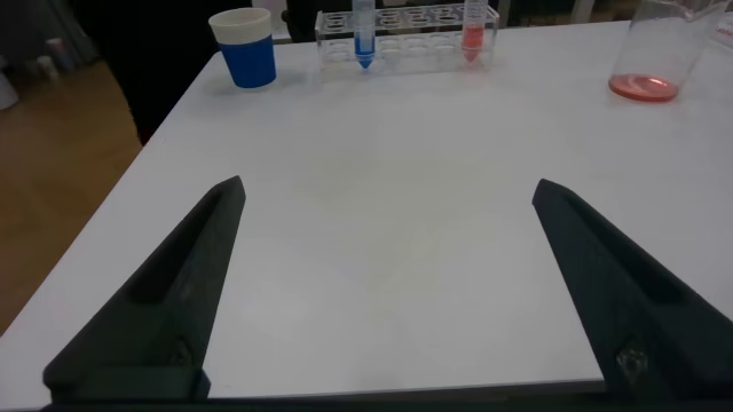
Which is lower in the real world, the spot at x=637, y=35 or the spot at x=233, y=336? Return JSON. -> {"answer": "spot at x=233, y=336"}
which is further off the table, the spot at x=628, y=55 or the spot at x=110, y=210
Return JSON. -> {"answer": "spot at x=628, y=55"}
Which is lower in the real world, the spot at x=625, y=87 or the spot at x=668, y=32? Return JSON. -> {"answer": "spot at x=625, y=87"}
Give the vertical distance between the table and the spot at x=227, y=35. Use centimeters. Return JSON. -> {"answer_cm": 7.8}
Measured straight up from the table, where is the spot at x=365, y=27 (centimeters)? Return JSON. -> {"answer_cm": 6.7}
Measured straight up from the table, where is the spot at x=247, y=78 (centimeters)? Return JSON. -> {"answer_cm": 2.0}
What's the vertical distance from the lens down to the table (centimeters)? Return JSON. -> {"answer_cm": 22.0}
